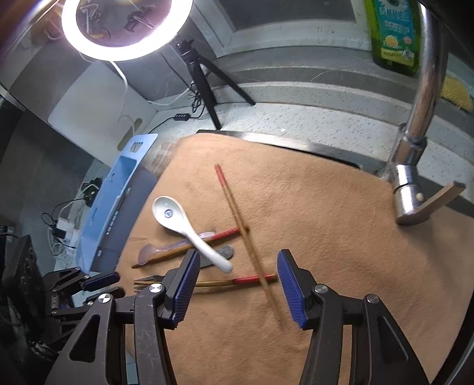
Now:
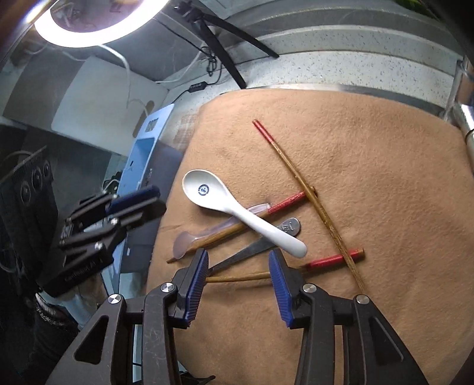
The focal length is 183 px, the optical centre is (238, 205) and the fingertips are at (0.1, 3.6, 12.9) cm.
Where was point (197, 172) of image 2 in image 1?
[165, 198]
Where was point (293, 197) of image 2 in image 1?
[230, 230]
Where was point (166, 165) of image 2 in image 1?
[142, 185]
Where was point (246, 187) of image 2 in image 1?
[200, 217]
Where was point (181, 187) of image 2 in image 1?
[151, 208]
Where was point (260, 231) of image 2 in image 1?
[203, 252]
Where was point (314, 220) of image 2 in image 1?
[243, 249]
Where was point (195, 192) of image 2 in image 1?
[162, 214]
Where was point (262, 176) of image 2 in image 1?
[212, 210]
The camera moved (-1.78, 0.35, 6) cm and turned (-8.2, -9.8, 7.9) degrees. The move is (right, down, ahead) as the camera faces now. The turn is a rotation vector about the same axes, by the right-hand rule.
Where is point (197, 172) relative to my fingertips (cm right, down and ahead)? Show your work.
Same point in image 1: (165, 198)
Lens distortion: small
With the camera's turn undone = (165, 198) rotated by (8.2, 9.8, -7.9) degrees = (197, 180)
Parallax in y = 180 - 172 = 8 px, too small to triangulate
Depth ~ 21.6 cm
Right of the camera ~ -5.0 cm
Down from the camera ~ -4.0 cm
Offset = (right, down, depth) - fingertips = (-5.0, -4.0, 21.6) - (0.1, 3.6, 12.9) = (-5.1, -7.6, 8.7) cm
Between the fingers? no
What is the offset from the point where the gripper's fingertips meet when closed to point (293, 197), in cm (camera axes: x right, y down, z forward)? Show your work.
Same point in image 1: (230, 230)
Lens distortion: small
With the camera's turn undone = (230, 230) rotated by (8.2, 9.8, -7.9) degrees = (263, 202)
Parallax in x = 263 - 293 = -30 px
Pixels from centre = 263 - 238 = 25 px
Depth = (focal length * move right - pixels from centre * move ahead) / parallax = (183 * (-1.78) - 25 * 6) / (-30) = (-325.74 - 150) / (-30) = -475.74 / (-30) = 15.9 cm
Right of the camera ~ 5.0 cm
Down from the camera ~ -0.7 cm
Offset = (right, down, depth) - fingertips = (5.0, -0.7, 15.9) - (0.1, 3.6, 12.9) = (4.9, -4.3, 3.0) cm
Between the fingers? no
